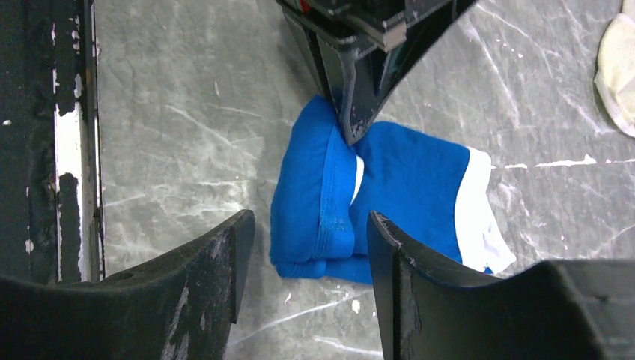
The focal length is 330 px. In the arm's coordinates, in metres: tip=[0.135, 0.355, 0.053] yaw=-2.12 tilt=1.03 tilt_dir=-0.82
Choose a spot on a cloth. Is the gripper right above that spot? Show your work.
Cloth: pixel (406, 175)
Going straight down, the gripper lands at: (302, 218)
Error right in the picture ≈ 0.075 m
Error up in the picture ≈ 0.026 m
Picture right, in the arm's axes = (cos(yaw), sin(yaw)) = (cos(-2.12), sin(-2.12)) = (-0.522, -0.853)
Picture up, in the arm's axes = (-sin(yaw), cos(yaw)) = (0.853, -0.522)
Move = error right · picture right + error up · picture up = 0.075 · (-0.522, -0.853) + 0.026 · (0.853, -0.522) = (-0.017, -0.078) m
Goal = tip + move = (0.135, 0.355) + (-0.017, -0.078) = (0.118, 0.277) m
Distance to move = √((-0.017)² + (-0.078)²) = 0.080 m
Lined up (within 0.02 m)? 0.080 ≥ 0.02, so no
